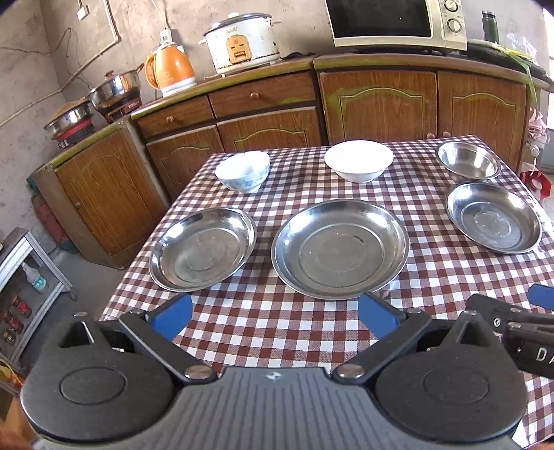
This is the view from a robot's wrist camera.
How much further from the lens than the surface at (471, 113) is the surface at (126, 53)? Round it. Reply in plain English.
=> 21 inches, approximately.
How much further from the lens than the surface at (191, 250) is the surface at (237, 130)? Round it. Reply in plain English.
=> 15 inches, approximately.
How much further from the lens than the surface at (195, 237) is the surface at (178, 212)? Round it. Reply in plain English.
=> 3 inches, approximately.
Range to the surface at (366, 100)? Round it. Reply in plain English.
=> Roughly 27 inches from the viewpoint.
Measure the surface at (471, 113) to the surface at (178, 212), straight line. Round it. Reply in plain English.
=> My estimate is 36 inches.
